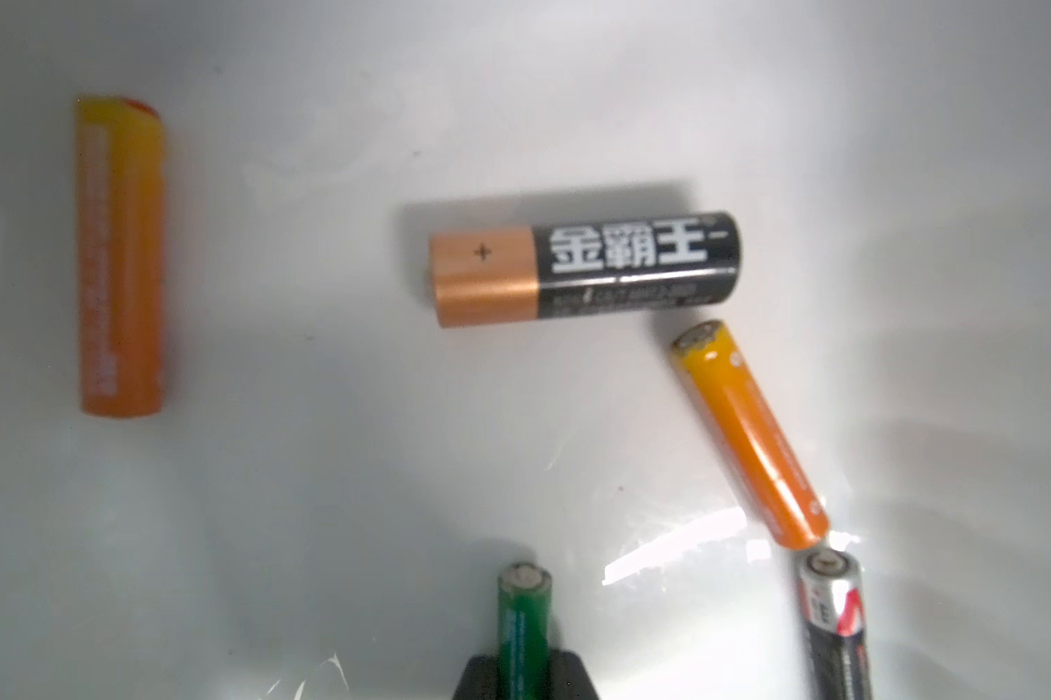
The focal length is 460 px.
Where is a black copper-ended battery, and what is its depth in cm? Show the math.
Position in the image: (506, 273)
Opposite edges: (431, 280), (740, 254)
Size in the image = √((740 - 431)² + (280 - 254)²) = 310 px
Real size ≈ 4.6 cm
Depth = focal length · real size / size in the image = 460 · 4.6 / 310 = 6.8 cm
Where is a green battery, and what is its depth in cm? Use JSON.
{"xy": [525, 581], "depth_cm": 8.5}
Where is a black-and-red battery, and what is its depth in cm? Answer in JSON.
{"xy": [828, 569], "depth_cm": 9.0}
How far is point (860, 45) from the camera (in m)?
0.071
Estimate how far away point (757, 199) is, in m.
0.076
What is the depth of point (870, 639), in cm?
9.7
